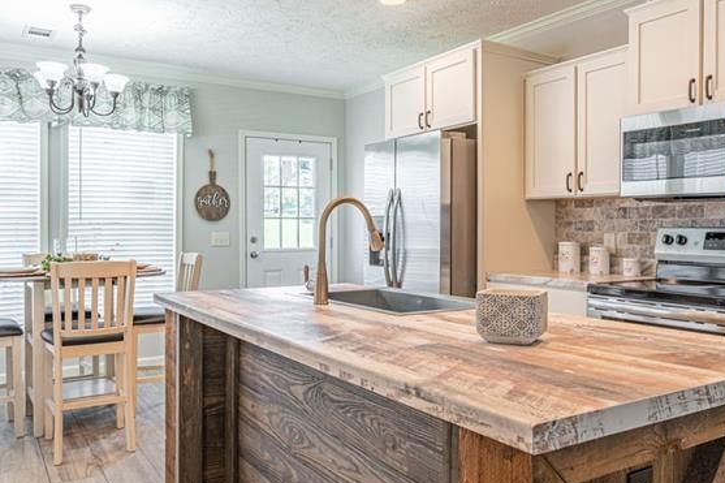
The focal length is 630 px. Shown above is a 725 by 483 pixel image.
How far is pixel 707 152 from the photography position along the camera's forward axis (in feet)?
8.99

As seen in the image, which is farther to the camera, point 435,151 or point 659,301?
point 435,151

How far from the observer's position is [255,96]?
565 centimetres

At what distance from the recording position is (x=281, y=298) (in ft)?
7.40

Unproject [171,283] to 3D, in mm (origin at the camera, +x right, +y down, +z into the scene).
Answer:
(-1633, 351, 5356)

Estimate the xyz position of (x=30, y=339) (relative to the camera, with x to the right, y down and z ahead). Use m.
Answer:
(-2.07, 0.60, 3.92)

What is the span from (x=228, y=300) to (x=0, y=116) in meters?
3.28

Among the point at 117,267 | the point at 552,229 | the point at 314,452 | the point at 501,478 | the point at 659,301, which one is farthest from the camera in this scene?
the point at 552,229

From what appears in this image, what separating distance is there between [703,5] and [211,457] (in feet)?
9.24

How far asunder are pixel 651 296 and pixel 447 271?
125cm

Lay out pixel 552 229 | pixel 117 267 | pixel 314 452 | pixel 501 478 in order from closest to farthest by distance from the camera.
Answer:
pixel 501 478 < pixel 314 452 < pixel 117 267 < pixel 552 229

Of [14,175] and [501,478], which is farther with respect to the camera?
[14,175]

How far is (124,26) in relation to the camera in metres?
4.06

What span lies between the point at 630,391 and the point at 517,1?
3.17 metres

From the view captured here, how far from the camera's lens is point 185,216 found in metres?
5.34

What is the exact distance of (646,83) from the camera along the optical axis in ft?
9.89

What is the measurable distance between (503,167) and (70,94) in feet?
10.6

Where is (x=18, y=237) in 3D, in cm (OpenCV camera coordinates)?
(-255, -3, 465)

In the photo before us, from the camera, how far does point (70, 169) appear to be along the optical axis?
4826 mm

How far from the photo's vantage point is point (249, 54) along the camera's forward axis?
15.5 ft

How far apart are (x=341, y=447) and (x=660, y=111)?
2259mm

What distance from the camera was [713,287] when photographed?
9.48 ft

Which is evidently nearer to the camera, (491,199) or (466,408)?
(466,408)
